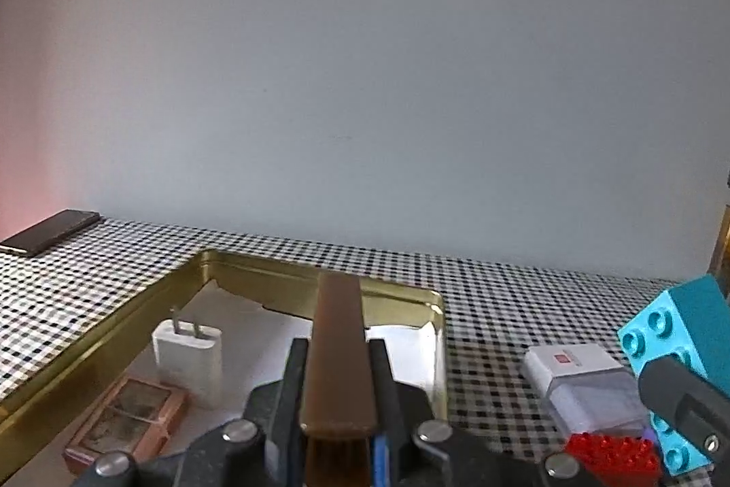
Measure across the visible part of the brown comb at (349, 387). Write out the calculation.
Physical span ~ 1.6 cm
Endpoints: (304, 383), (374, 390)
Apparent span = sqrt((374 - 304)**2 + (390 - 383)**2) = 70 px
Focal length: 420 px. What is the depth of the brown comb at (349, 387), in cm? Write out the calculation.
Depth = focal length * physical span / apparent span = 420 * 1.6 / 70 = 9.6 cm
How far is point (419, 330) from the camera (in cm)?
30.9
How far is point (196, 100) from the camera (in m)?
0.506
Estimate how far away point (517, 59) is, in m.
0.451
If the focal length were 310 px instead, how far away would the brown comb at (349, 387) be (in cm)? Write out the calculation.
Depth = focal length * physical span / apparent span = 310 * 1.6 / 70 = 7.1 cm
